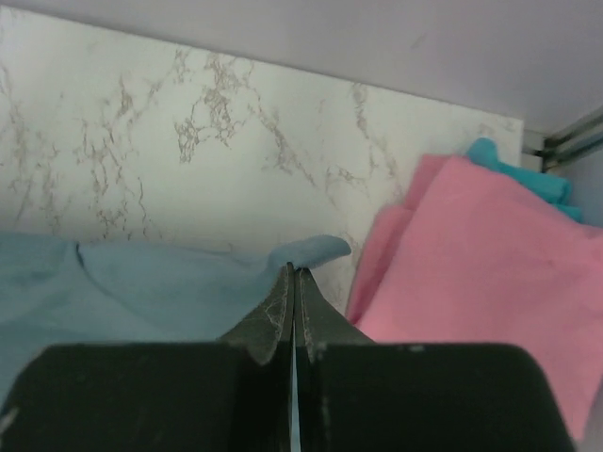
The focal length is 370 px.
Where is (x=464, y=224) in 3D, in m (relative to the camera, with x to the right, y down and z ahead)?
(0.151, -0.002, 0.336)

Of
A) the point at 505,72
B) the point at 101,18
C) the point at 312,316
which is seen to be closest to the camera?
the point at 312,316

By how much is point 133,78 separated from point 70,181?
133 millimetres

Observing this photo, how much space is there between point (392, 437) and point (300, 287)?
0.302 feet

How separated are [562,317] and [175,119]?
42.8cm

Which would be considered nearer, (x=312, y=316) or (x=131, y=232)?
(x=312, y=316)

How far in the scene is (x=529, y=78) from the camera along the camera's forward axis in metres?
0.357

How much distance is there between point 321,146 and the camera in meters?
0.406

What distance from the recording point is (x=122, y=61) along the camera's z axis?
1.357 feet

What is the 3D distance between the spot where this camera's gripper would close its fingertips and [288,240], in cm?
23.7

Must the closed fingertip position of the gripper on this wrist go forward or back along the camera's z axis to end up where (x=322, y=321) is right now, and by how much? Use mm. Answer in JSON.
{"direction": "back", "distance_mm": 57}

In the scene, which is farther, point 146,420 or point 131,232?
point 131,232

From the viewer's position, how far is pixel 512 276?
1.082ft

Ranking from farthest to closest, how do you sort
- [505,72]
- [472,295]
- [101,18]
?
[101,18], [505,72], [472,295]

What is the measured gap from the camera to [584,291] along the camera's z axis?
32.5cm

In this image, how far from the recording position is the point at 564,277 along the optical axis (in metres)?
0.329

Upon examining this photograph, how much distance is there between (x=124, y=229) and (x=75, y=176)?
80 mm

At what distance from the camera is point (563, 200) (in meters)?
0.422

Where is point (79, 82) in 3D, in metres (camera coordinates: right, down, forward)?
(-0.246, -0.161, 0.407)

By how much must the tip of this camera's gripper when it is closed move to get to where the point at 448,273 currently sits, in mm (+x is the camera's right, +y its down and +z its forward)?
(136, 21, 182)

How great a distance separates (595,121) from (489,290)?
0.226 m

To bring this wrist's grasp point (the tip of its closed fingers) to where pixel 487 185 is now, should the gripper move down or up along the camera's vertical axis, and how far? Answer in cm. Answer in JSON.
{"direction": "up", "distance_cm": 5.8}

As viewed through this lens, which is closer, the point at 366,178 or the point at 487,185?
the point at 487,185

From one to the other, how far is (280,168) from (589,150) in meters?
0.344

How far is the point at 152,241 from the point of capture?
0.378m

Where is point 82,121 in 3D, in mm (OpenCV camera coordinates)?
(-237, -115, 398)

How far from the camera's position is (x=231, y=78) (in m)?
0.416
